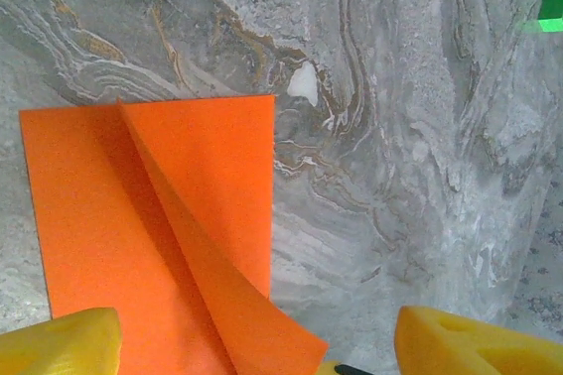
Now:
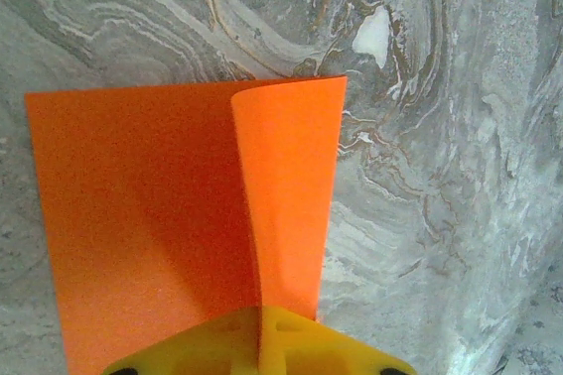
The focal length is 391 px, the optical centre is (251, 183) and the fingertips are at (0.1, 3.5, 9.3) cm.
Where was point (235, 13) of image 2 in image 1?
[195, 75]
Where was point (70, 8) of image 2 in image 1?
[83, 81]
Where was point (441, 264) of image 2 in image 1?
[402, 271]
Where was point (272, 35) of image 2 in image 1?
[223, 88]
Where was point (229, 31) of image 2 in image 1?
[191, 87]
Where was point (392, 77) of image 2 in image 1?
[325, 113]
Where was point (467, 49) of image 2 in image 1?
[387, 87]
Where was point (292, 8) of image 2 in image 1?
[236, 68]
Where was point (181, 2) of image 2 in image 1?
[156, 71]
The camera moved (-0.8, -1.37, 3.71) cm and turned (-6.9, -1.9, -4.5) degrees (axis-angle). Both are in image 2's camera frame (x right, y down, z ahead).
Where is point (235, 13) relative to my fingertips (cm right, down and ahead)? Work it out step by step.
Same point in image 1: (195, 75)
Lens distortion: small
Without the rotation = (195, 75) rotated by (6.9, 1.9, 4.5) degrees = (217, 19)
Shift in x = 217 - 235 = -18 px
Pixels from centre = 217 - 251 = -34 px
Depth = (focal length × move right - pixels from centre × move ahead) / shift = (391 × (-0.8) - (-34) × 3.71) / (-18) = (-312.8 - (-126.14)) / (-18) = -186.66 / (-18) = 10.4 cm
Right of the camera = (x - centre x) × depth / focal length = (235 - 251) × 10.4 / 391 = -0.4 cm
Down from the camera = (y - centre y) × depth / focal length = (13 - 183) × 10.4 / 391 = -4.5 cm
From the fingertips = (right, down, depth) - fingertips = (-0.4, -4.5, 10.4) - (0.1, 3.5, 9.3) = (-0.5, -8.0, 1.1) cm
If I closed now, would that point be between the fingertips? no
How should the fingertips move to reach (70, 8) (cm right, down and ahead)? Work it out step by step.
Same point in image 1: (83, 81)
Lens distortion: small
Without the rotation = (83, 81) rotated by (6.9, 1.9, 4.5) degrees = (102, 18)
Shift in x = 102 - 70 = 32 px
Pixels from centre = 102 - 251 = -149 px
Depth = (focal length × move right - pixels from centre × move ahead) / shift = (391 × (-0.8) - (-149) × 3.71) / 32 = (-312.8 - (-552.79)) / 32 = 239.99 / 32 = 7.5 cm
Right of the camera = (x - centre x) × depth / focal length = (70 - 251) × 7.5 / 391 = -3.5 cm
Down from the camera = (y - centre y) × depth / focal length = (8 - 183) × 7.5 / 391 = -3.4 cm
From the fingertips = (right, down, depth) - fingertips = (-3.5, -3.4, 7.5) - (0.1, 3.5, 9.3) = (-3.6, -6.9, -1.8) cm
If I closed now, would that point be between the fingertips? no
